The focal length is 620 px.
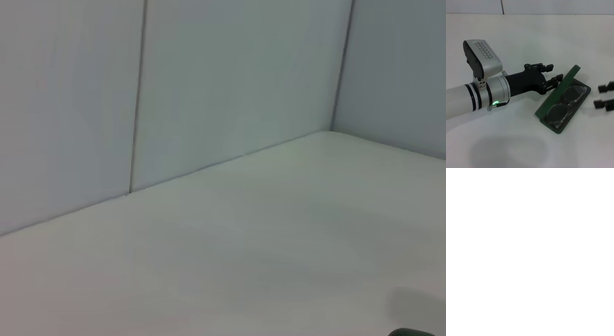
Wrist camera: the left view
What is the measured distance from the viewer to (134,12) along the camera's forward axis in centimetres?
46.3

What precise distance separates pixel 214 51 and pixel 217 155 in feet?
0.36

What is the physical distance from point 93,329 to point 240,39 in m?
0.34

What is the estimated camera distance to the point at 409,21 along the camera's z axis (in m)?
0.76

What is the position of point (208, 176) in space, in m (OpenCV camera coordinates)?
(-0.014, 0.008, 0.595)

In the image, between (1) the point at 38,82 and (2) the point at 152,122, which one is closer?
(1) the point at 38,82

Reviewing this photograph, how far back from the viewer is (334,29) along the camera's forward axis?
30.11 inches

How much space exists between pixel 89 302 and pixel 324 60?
0.49 meters

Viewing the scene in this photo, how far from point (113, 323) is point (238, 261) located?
0.11 meters

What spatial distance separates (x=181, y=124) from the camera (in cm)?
55.7

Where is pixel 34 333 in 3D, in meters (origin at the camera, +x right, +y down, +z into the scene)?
(-0.098, 0.086, 0.335)

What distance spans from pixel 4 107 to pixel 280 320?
215 mm

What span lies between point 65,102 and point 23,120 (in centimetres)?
3.5

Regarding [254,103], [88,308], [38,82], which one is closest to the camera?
[88,308]

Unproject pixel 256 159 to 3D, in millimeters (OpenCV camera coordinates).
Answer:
(36, -9, 665)

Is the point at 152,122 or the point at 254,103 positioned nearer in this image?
the point at 152,122

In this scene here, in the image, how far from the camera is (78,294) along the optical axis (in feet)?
1.23

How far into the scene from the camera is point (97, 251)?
16.83 inches

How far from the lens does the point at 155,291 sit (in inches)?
15.25

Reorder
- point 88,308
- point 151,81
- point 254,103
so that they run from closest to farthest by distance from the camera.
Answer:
1. point 88,308
2. point 151,81
3. point 254,103

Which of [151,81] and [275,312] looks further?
[151,81]

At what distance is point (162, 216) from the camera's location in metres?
0.49

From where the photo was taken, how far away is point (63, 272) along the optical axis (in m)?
0.40
